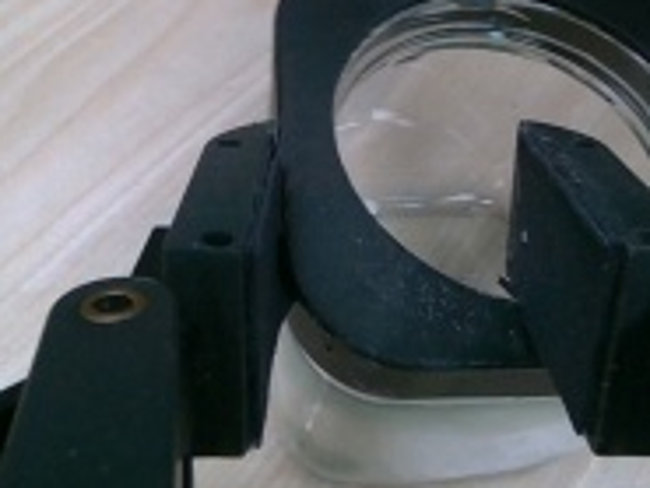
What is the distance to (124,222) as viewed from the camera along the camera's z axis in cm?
19.2

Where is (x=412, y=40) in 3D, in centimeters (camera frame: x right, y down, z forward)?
(1.5, -3.4, 12.4)

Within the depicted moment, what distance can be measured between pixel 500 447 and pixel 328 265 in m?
0.09

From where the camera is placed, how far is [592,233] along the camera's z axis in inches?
3.01

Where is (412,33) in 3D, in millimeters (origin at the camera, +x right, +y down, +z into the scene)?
(14, -34, 122)

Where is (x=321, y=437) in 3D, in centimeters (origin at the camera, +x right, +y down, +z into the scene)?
(-0.1, 4.2, 17.0)

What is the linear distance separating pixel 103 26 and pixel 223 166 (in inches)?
5.88

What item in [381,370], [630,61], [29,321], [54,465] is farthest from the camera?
[29,321]

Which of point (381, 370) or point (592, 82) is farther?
point (592, 82)

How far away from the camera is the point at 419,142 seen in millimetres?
213

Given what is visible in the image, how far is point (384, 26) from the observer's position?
0.371 feet

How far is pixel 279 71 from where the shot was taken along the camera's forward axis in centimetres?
10.5

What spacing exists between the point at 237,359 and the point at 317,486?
0.321 ft

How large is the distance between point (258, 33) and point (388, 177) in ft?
0.20

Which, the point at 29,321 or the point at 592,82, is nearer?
the point at 592,82

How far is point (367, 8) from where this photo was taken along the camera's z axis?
0.373 feet

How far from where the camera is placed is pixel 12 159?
0.20m

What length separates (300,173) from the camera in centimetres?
9.7

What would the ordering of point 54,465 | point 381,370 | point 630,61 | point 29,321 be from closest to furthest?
point 54,465 < point 381,370 < point 630,61 < point 29,321

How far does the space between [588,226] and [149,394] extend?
46mm

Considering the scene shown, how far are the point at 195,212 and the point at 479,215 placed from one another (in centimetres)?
13.2

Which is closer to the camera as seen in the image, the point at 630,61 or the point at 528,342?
the point at 528,342

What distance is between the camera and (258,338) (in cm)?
8.0
